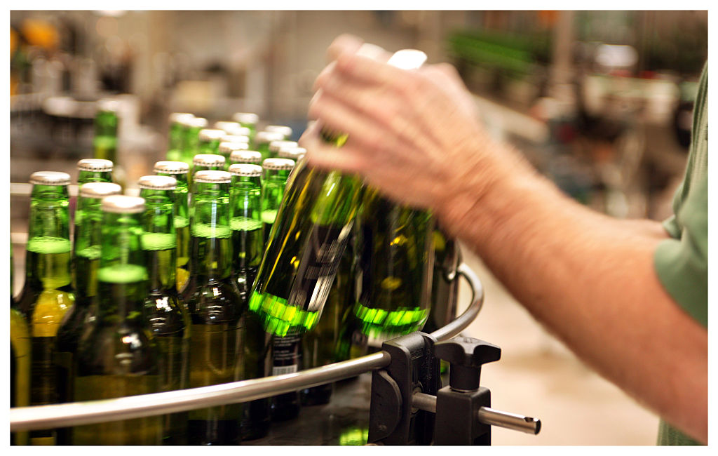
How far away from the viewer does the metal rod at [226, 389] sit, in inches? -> 37.9 in
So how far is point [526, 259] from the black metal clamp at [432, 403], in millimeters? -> 174 mm
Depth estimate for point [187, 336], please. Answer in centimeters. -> 114.3 cm
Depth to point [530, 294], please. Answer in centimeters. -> 100.1 cm
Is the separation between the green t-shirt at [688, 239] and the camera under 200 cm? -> yes
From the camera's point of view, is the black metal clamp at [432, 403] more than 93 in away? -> no
